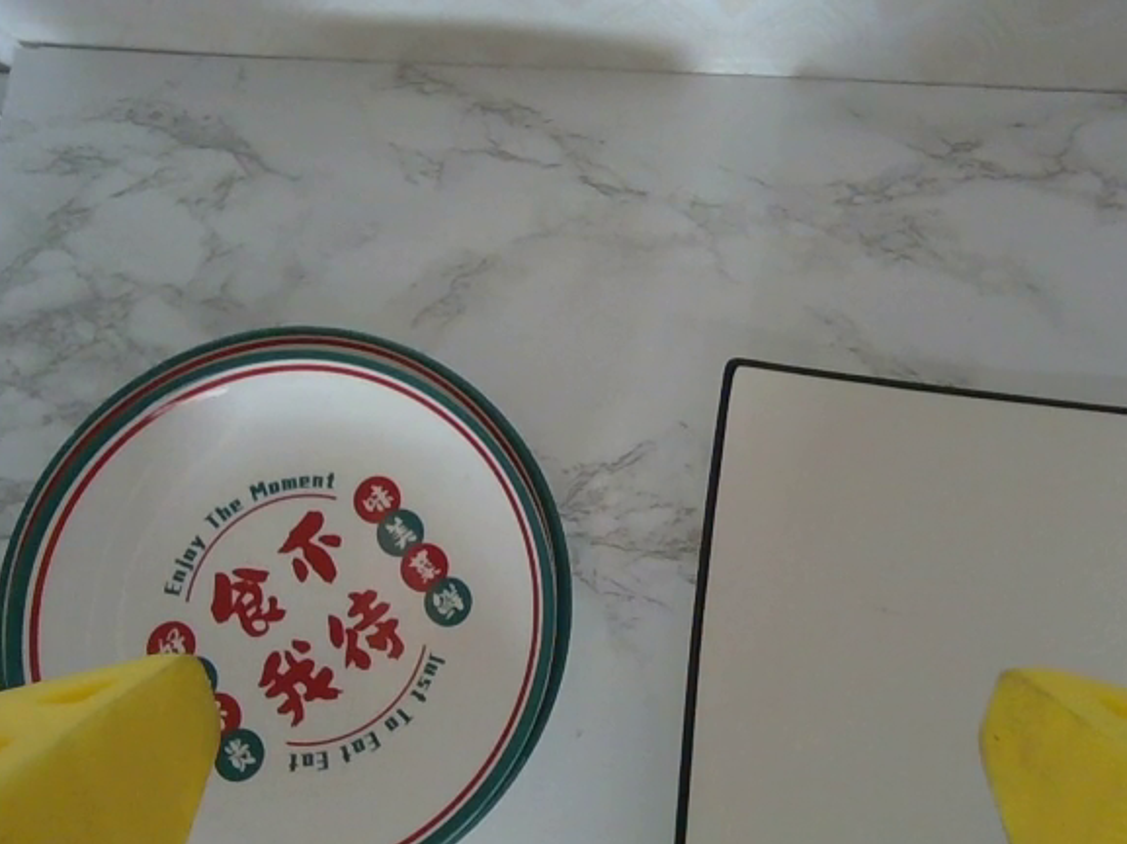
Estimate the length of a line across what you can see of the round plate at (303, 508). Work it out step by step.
Real size ≈ 19.5 cm
Opposite edges: (118, 393), (476, 822)
Size in pixels = √((476 − 118)² + (822 − 393)²) = 559 px
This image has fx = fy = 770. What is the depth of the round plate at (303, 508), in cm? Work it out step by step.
Distance = focal length × real size / size in pixels = 770 × 19.5 / 559 = 26.9 cm
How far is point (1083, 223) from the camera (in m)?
0.325
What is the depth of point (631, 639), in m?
0.291
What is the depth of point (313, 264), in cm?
32.1
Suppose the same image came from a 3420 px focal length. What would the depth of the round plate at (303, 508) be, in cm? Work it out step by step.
Distance = focal length × real size / size in pixels = 3420 × 19.5 / 559 = 119.3 cm
